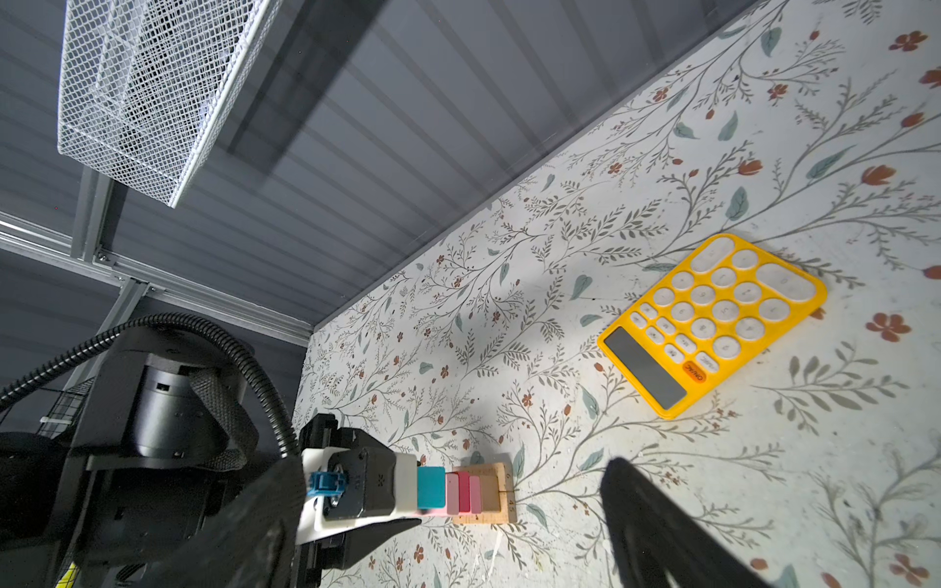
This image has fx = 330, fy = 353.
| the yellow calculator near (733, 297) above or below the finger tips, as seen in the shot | above |
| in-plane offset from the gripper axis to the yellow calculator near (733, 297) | right 222 mm / down 35 mm |
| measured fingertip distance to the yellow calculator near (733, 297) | 277 mm |
